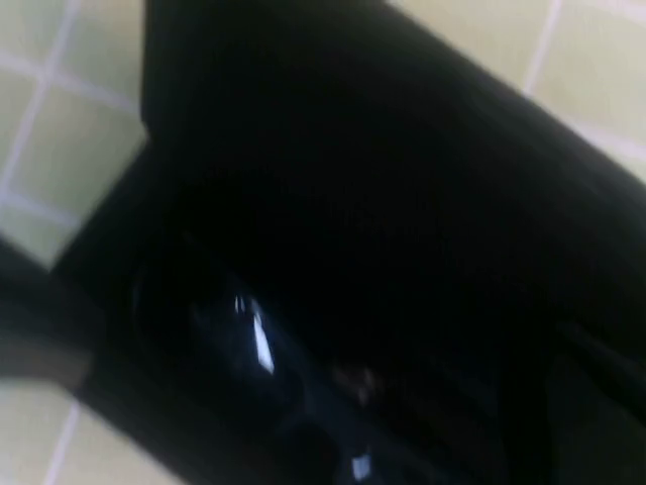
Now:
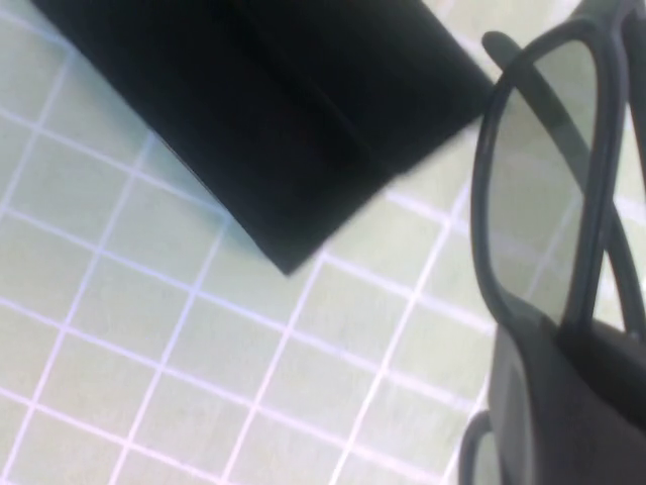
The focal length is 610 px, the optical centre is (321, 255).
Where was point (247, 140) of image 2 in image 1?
out of view
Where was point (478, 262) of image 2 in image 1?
out of view
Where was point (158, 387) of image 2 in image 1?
out of view
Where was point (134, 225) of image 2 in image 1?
out of view
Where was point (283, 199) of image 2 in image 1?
out of view
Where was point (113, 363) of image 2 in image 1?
out of view
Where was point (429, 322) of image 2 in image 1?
out of view
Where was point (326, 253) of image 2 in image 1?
out of view
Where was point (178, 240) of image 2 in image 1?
out of view
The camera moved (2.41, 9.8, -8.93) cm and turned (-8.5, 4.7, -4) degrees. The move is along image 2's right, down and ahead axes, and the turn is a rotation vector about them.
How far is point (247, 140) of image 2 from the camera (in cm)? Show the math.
Same point in image 1: out of view, so can't triangulate
Estimated depth ≈ 25.3 cm
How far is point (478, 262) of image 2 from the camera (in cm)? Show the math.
Same point in image 1: out of view, so can't triangulate
Estimated depth ≈ 28.8 cm
